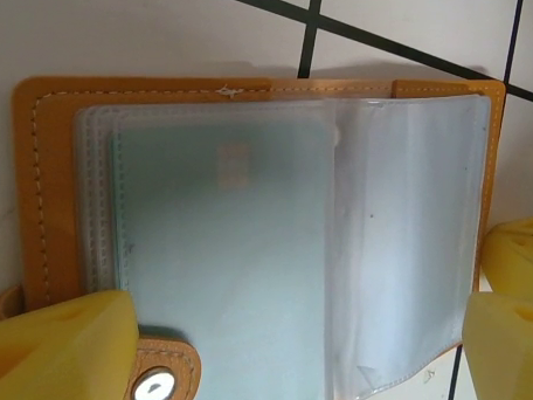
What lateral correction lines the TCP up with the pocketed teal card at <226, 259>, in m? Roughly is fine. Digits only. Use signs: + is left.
+0.02
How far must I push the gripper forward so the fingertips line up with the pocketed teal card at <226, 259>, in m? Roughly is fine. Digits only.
0.02
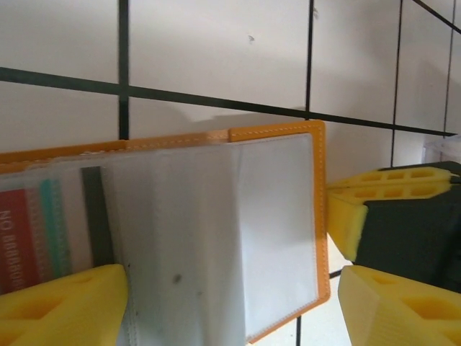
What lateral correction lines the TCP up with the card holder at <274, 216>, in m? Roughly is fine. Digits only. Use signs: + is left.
-0.02
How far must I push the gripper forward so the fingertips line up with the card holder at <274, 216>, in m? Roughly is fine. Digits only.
0.05
